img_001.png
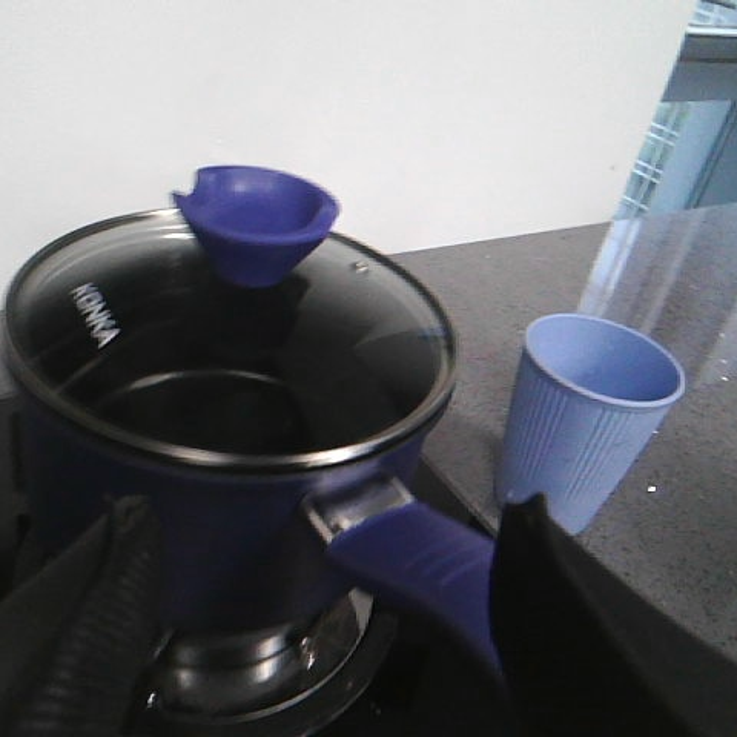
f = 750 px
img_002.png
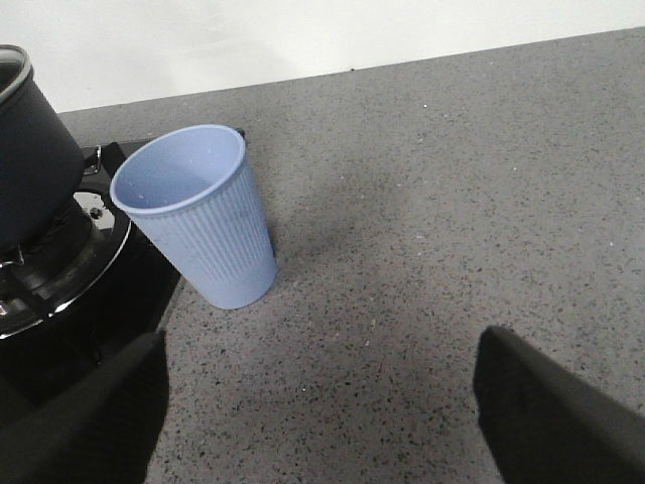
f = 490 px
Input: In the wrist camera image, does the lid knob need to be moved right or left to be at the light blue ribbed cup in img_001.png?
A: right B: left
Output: A
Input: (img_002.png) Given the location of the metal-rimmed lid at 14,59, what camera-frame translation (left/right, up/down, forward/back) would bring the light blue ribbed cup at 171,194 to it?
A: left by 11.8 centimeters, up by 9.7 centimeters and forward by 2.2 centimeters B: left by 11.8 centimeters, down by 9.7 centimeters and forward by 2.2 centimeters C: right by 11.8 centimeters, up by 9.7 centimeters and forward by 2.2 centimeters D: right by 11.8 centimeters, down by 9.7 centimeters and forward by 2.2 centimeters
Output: A
